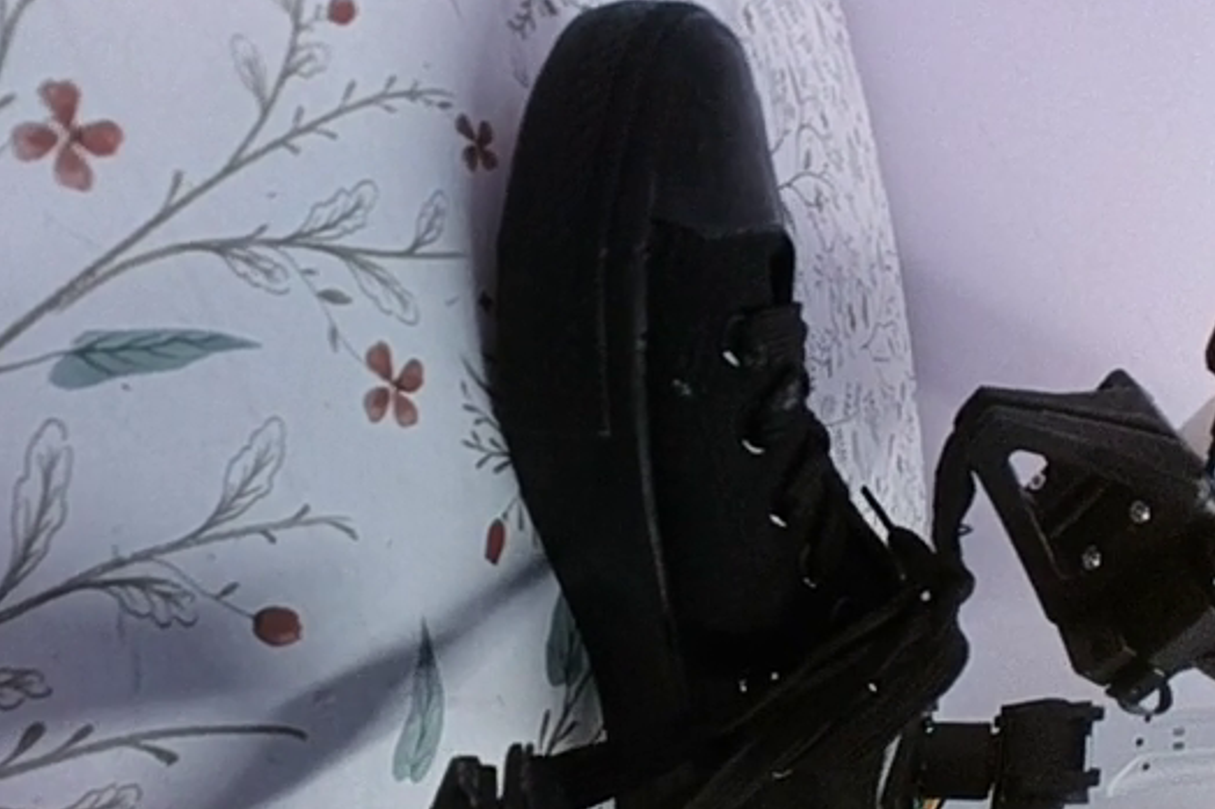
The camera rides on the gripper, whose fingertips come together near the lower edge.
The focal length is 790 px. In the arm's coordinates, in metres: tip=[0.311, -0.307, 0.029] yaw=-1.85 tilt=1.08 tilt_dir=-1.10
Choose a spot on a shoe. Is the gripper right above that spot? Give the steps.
Shoe: pixel (766, 640)
Going straight down, the gripper lands at: (360, 751)
Offset right in the picture ≈ 0.063 m
Offset up in the picture ≈ 0.013 m
Picture right, in the arm's axes = (cos(yaw), sin(yaw)) = (cos(-1.85), sin(-1.85)) = (-0.276, -0.961)
Picture up, in the arm's axes = (-sin(yaw), cos(yaw)) = (0.961, -0.276)
Move = offset right * picture right + offset up * picture up = 0.063 * (-0.276, -0.961) + 0.013 * (0.961, -0.276) = (-0.005, -0.064) m
Goal = tip + move = (0.311, -0.307) + (-0.005, -0.064) = (0.306, -0.371) m
Distance to move = sqrt((-0.005)^2 + (-0.064)^2) = 0.064 m
Lined up (within 0.02 m)? 0.064 >= 0.02, so no
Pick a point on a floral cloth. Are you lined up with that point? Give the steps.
Floral cloth: pixel (158, 580)
Going straight down, the gripper lands at: (360, 751)
Offset right in the picture ≈ -0.034 m
Offset up in the picture ≈ 0.027 m
Picture right, in the arm's axes = (cos(yaw), sin(yaw)) = (cos(-1.85), sin(-1.85)) = (-0.276, -0.961)
Picture up, in the arm's axes = (-sin(yaw), cos(yaw)) = (0.961, -0.276)
Move = offset right * picture right + offset up * picture up = -0.034 * (-0.276, -0.961) + 0.027 * (0.961, -0.276) = (0.035, 0.025) m
Goal = tip + move = (0.311, -0.307) + (0.035, 0.025) = (0.346, -0.282) m
Distance to move = sqrt(0.035^2 + 0.025^2) = 0.043 m
Lined up (within 0.02 m)? 0.043 >= 0.02, so no
